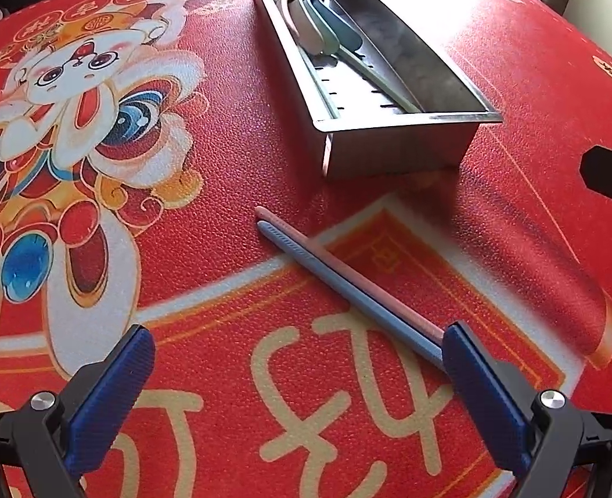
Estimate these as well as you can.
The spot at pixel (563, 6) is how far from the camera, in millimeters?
1260 mm.
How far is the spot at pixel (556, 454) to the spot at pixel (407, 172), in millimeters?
151 mm.
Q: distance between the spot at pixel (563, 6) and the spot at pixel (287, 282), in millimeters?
2281 mm.
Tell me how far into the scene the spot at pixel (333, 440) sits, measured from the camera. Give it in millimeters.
114 mm.
